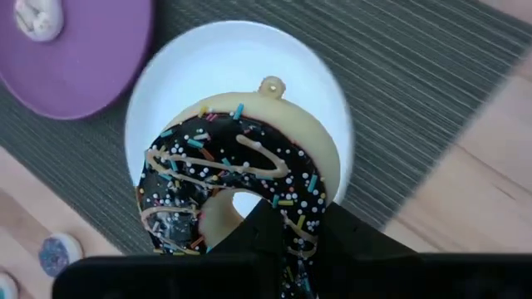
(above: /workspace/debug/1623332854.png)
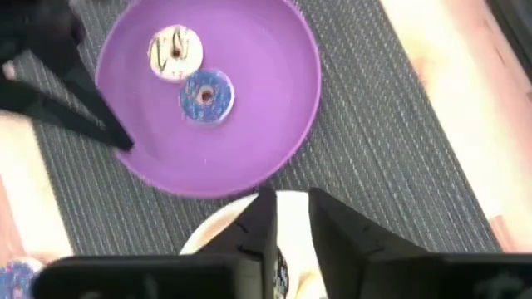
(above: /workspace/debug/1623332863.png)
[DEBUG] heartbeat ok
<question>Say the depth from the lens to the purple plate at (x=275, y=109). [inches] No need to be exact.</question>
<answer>9</answer>
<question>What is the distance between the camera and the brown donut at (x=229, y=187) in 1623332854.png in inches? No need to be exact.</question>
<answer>3</answer>
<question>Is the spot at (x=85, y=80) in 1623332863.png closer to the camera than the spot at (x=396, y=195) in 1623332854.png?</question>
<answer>yep</answer>
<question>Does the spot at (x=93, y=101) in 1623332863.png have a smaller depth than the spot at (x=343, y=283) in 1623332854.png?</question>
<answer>nope</answer>
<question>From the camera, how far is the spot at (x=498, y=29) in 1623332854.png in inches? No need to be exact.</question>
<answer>7</answer>
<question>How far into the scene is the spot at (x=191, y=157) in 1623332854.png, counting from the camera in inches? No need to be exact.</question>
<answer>3</answer>
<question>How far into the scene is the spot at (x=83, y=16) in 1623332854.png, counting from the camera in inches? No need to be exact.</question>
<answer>10</answer>
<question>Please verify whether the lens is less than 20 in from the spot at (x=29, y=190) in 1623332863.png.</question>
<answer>yep</answer>
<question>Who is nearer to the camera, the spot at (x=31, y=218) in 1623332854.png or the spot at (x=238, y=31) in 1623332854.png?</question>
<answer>spot at (x=238, y=31) in 1623332854.png</answer>
